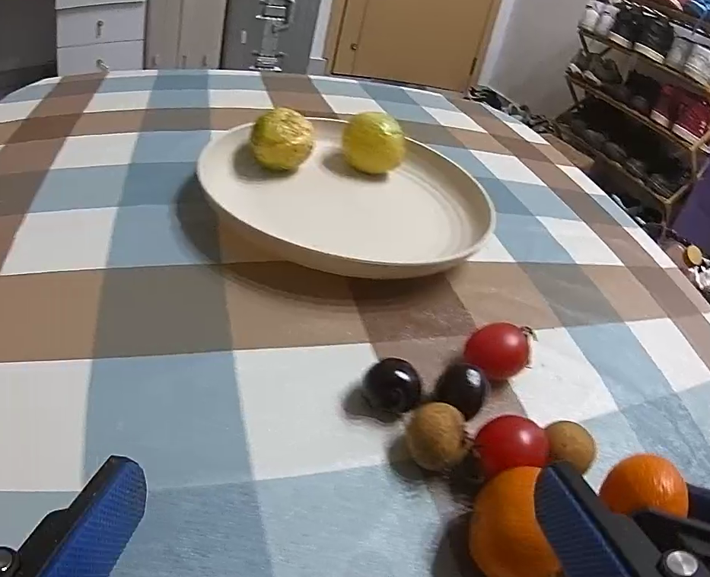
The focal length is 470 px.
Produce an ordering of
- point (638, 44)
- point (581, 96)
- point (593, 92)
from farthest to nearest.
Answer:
1. point (581, 96)
2. point (593, 92)
3. point (638, 44)

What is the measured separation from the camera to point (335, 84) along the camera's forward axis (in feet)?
2.050

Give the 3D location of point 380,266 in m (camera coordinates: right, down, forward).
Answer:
(0.014, -0.012, 0.265)

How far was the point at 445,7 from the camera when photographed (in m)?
2.756

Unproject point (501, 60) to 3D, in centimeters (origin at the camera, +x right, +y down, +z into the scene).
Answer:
(108.0, -170.3, 307.3)

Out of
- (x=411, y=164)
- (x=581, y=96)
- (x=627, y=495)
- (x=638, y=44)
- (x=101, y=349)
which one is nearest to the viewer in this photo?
(x=627, y=495)

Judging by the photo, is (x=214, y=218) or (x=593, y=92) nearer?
(x=214, y=218)

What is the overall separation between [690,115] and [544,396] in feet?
6.044

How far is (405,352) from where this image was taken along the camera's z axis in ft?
0.812

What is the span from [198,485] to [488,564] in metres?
0.116

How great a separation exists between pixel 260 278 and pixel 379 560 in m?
0.169

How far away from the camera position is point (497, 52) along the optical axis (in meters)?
3.089

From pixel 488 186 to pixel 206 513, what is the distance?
40.0 cm

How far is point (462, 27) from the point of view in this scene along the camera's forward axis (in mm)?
2885

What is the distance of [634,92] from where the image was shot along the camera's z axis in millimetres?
1676

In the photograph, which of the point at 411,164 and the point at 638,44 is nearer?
the point at 411,164

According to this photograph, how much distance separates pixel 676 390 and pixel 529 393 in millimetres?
146

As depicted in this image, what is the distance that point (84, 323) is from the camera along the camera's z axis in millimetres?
212

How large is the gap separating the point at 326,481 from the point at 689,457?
23.7cm

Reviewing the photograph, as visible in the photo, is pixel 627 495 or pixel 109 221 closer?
pixel 627 495

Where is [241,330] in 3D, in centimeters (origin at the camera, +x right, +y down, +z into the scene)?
(-5.8, 2.1, 23.3)

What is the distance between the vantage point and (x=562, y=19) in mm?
2432

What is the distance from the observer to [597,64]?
1.828m
